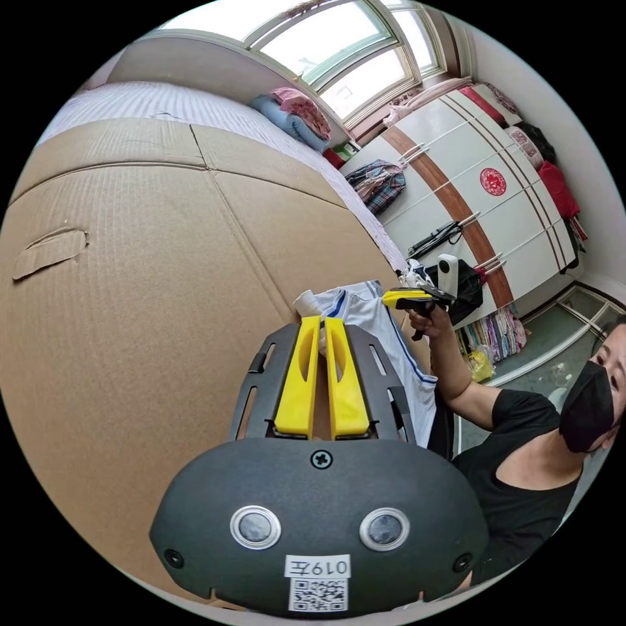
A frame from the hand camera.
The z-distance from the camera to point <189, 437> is 13.4 centimetres.
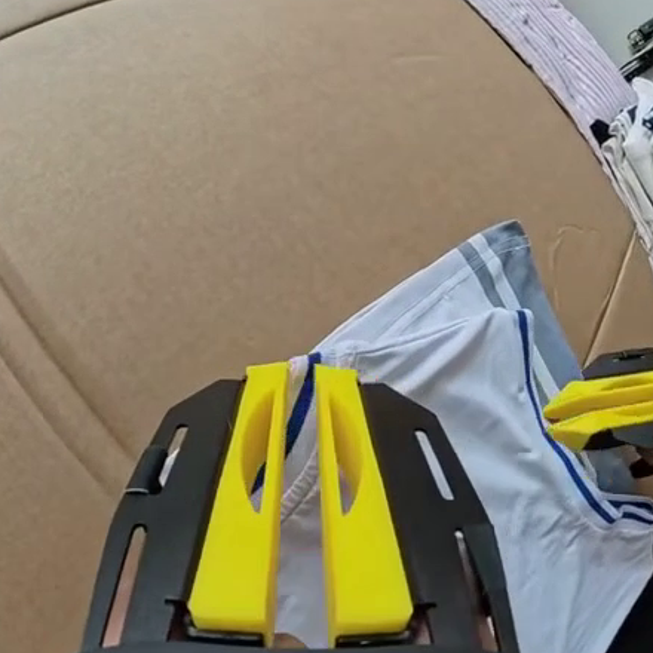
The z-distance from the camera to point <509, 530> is 35.0 centimetres.
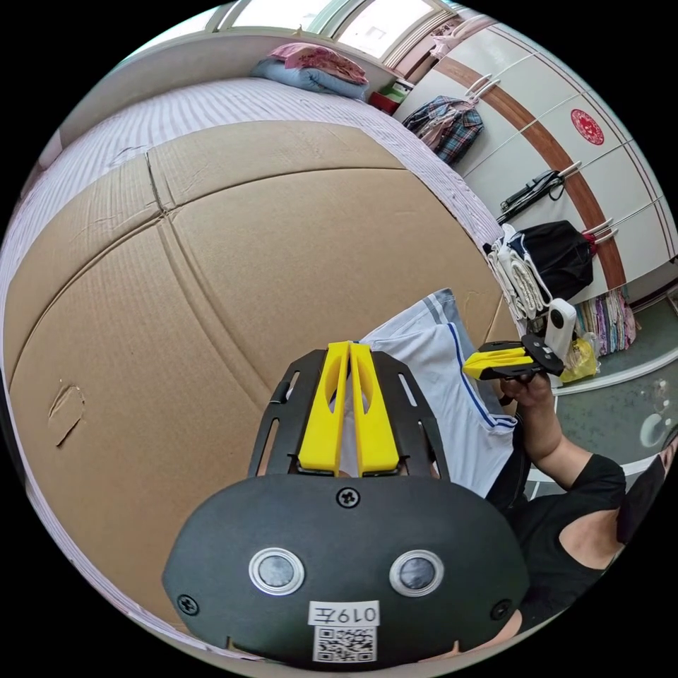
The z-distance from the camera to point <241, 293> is 27.7 centimetres.
